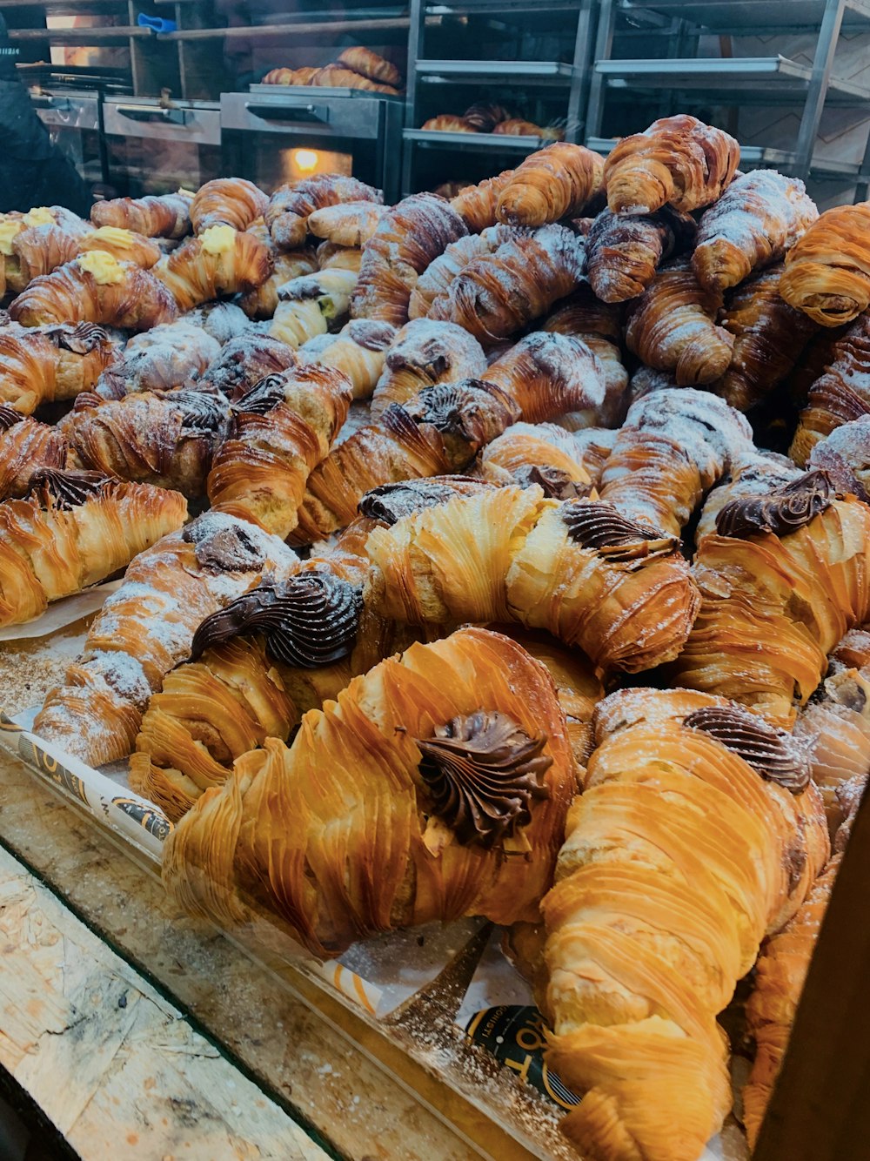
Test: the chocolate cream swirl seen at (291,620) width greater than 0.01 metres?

yes

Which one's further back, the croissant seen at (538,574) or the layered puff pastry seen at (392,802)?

the croissant

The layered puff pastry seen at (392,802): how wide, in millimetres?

79 millimetres

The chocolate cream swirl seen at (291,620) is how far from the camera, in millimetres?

437 millimetres

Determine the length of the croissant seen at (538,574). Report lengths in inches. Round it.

5 inches

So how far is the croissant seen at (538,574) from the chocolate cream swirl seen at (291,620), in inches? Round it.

4 inches

